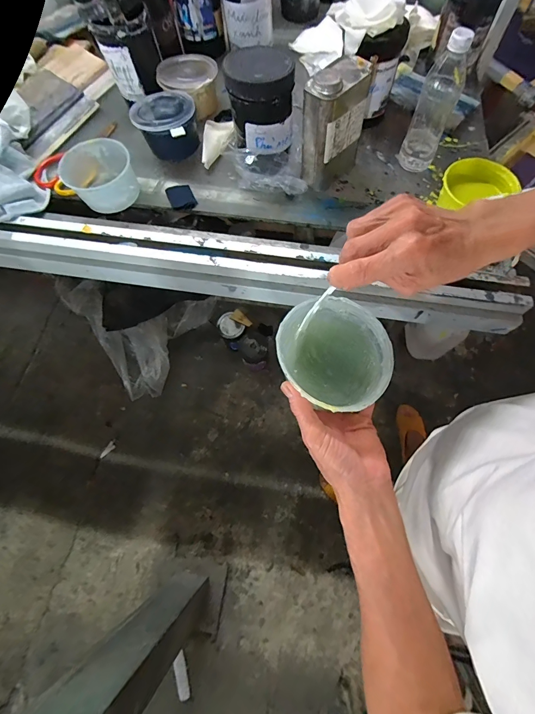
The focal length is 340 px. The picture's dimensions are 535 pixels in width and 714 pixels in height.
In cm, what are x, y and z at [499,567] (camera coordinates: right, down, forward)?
(13.0, 11.4, 19.4)

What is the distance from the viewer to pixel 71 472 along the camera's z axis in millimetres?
1170

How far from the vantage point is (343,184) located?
565 millimetres

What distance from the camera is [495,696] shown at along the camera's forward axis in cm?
18.2

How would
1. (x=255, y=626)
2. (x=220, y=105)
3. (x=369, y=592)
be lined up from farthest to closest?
(x=255, y=626)
(x=220, y=105)
(x=369, y=592)

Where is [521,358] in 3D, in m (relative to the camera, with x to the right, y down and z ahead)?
(0.916, -0.005, 1.162)

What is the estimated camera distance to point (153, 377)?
121.9cm

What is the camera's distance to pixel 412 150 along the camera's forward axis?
53.4cm

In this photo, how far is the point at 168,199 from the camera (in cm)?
57.4

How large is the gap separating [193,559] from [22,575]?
1.530ft

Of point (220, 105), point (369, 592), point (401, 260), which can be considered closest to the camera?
point (401, 260)

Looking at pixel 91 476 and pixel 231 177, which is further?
pixel 91 476

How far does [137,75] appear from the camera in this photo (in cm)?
57.9

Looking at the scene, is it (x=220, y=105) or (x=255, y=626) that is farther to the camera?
(x=255, y=626)

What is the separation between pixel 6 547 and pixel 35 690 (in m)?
0.351

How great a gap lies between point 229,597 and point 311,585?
0.783 ft

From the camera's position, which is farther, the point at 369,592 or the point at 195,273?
the point at 195,273

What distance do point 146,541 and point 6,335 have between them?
0.898 meters

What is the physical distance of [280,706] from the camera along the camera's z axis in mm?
996

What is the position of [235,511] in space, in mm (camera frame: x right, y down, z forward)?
(-92, 469, 1137)

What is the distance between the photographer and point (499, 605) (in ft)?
0.629

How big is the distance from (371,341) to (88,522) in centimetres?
112.7

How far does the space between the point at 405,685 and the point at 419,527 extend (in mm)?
129
